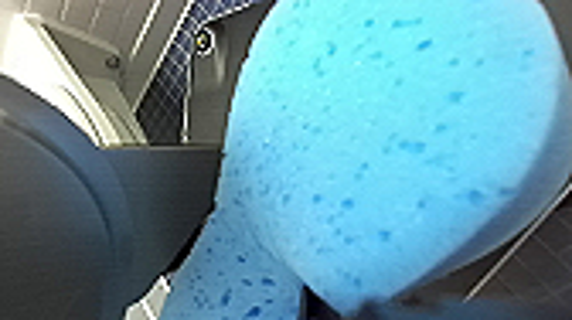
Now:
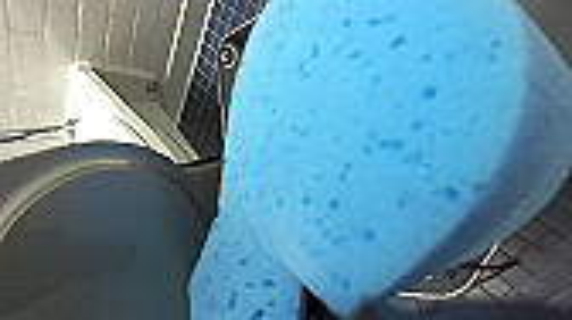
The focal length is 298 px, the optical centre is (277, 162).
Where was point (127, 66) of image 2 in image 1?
[88, 33]
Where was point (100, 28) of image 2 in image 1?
out of view
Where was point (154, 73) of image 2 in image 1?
[118, 48]
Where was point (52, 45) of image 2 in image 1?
out of view
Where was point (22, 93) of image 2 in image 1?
out of view
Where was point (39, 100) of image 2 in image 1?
out of view
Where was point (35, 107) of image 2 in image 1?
out of view
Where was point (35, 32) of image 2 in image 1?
out of view
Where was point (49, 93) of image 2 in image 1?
out of view
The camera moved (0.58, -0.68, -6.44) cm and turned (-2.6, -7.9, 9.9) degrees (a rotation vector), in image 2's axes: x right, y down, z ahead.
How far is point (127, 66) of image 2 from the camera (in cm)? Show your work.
In image 1: (88, 33)
Lens distortion: small
With the camera's turn undone = (88, 33) rotated by (2.6, 7.9, -9.9) degrees = (120, 57)
Shift in y = 57 - 66 = -9 px, too small to triangulate
Depth by eye ~ 98.8 cm
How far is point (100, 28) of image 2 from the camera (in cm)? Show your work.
In image 1: out of view, so can't triangulate
Depth by eye ~ 87.9 cm
